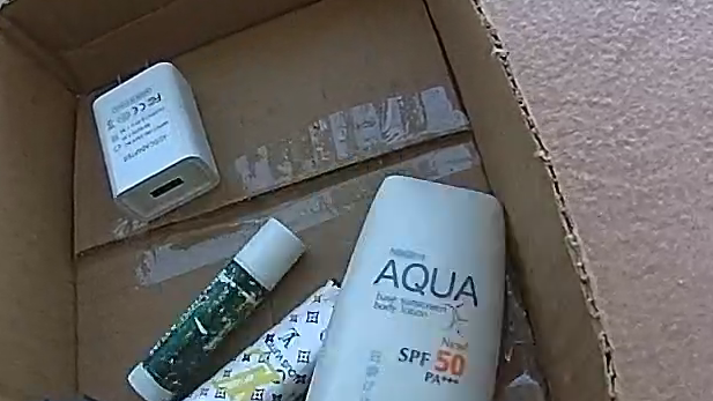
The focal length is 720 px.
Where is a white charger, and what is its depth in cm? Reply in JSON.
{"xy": [158, 160], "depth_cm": 23.8}
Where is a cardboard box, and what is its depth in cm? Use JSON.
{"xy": [312, 4], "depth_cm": 27.1}
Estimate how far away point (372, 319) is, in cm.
18.1
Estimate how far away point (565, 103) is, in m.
0.22
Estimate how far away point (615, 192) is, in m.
0.20
